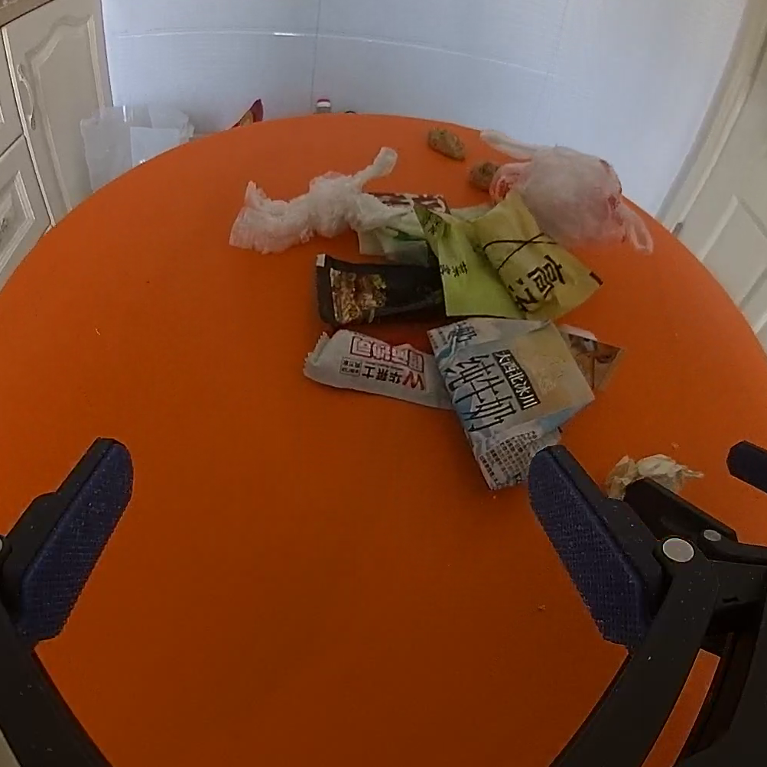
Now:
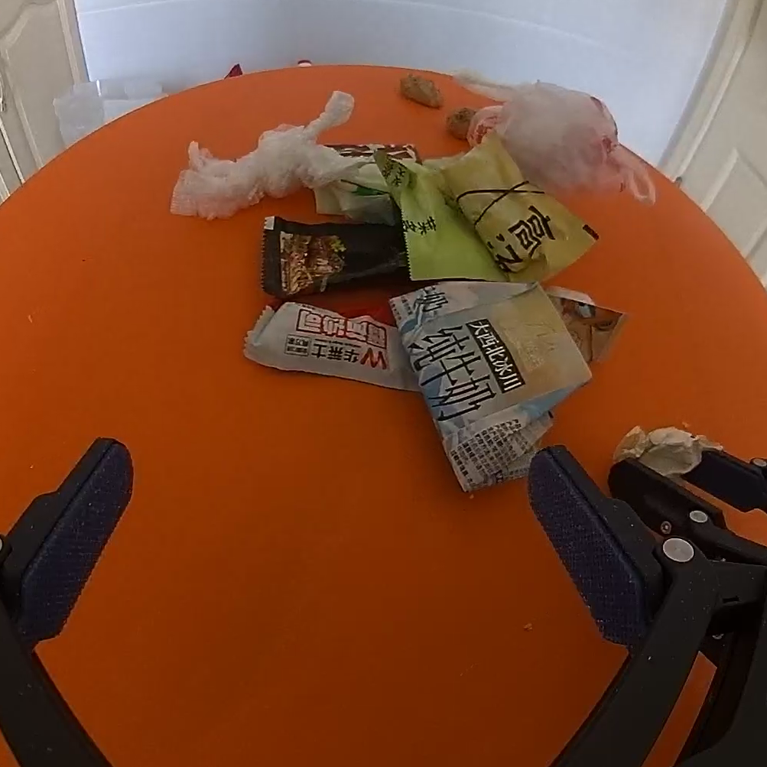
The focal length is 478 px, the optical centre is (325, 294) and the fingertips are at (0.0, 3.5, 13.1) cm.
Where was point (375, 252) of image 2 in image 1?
[410, 290]
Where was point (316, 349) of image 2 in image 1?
[366, 371]
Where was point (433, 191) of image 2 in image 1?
[463, 240]
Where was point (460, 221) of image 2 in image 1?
[486, 266]
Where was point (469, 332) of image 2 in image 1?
[494, 360]
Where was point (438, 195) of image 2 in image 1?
[467, 243]
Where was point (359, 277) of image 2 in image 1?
[403, 311]
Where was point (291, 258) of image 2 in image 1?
[341, 292]
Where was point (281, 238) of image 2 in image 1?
[330, 274]
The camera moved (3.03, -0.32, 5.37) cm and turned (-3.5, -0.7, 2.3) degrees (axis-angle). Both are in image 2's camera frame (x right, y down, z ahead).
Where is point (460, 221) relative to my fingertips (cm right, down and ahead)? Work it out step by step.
Match in image 1: (486, 266)
Lens distortion: too large to triangulate
Depth by eye ≈ 24.4 cm
Right of the camera ≈ 7.1 cm
Down from the camera ≈ -3.9 cm
Offset = (right, down, depth) - fingertips = (7.1, -3.9, 24.4) - (0.0, 3.5, 13.1) = (7.1, -7.4, 11.3) cm
If I closed now, would that point be between the fingertips? no
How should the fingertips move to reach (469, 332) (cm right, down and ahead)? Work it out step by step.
Match in image 1: (494, 360)
Lens distortion: too large to triangulate
Depth by eye ≈ 21.0 cm
Right of the camera ≈ 6.5 cm
Down from the camera ≈ 1.7 cm
Offset = (right, down, depth) - fingertips = (6.5, 1.7, 21.0) - (0.0, 3.5, 13.1) = (6.5, -1.8, 7.9) cm
If I closed now, would that point be between the fingertips? no
